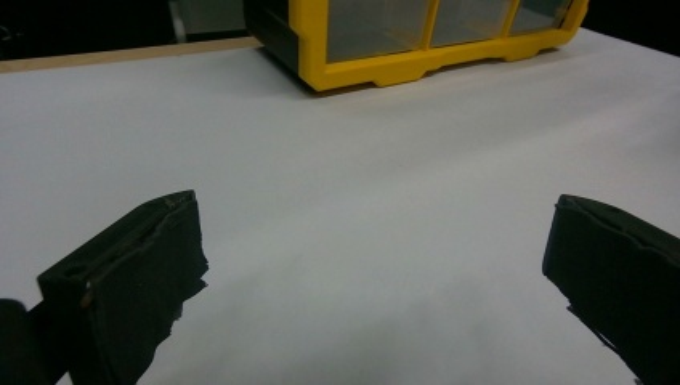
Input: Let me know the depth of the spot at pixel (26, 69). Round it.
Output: 31cm.
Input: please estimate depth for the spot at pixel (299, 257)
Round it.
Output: 17cm.
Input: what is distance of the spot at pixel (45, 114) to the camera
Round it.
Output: 25cm.
